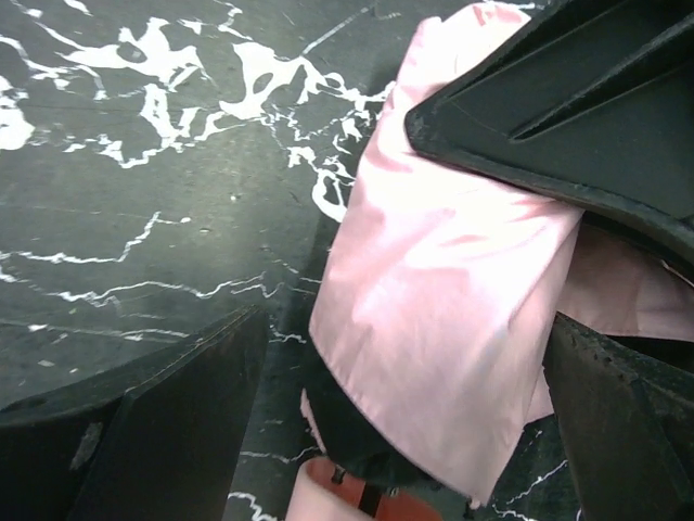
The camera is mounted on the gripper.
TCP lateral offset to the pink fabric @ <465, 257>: right 0.017 metres
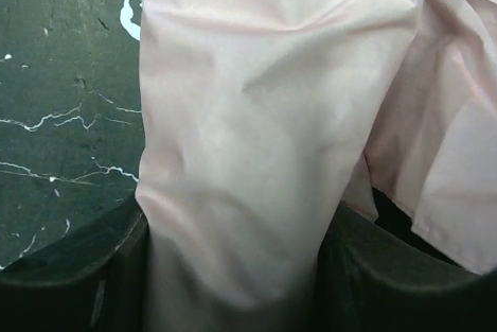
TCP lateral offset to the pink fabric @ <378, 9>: right 0.029 metres
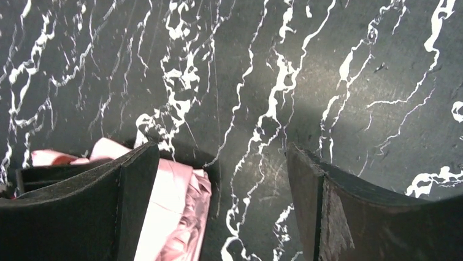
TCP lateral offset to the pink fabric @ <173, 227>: left 0.043 metres
